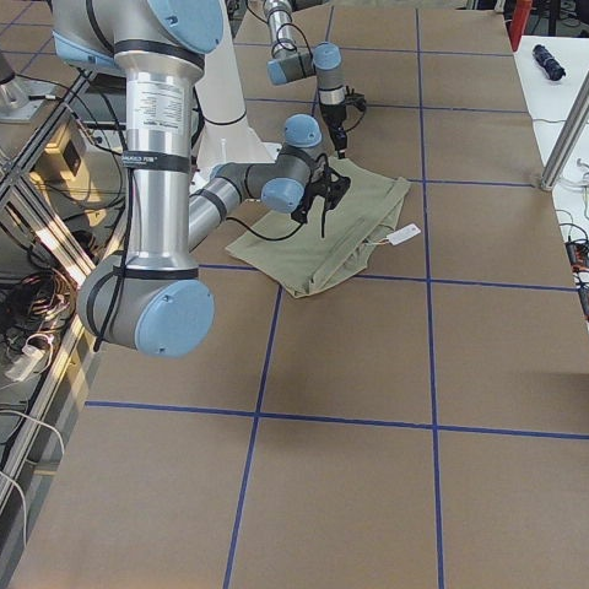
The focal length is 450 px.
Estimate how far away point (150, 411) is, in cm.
102.3
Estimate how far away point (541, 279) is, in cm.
123.8
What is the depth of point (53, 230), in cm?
175.5
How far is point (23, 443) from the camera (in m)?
1.688
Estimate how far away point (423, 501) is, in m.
0.918
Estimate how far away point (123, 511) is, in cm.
90.9
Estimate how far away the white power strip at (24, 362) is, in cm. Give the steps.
Edge pixels: (11, 378), (36, 347)
Physical span ≈ 15.8 cm
Apparent span = √((36 - 11)² + (378 - 347)²) = 40 px
Depth = focal length × physical span / apparent span = 450 × 15.8 / 40 = 177.8 cm
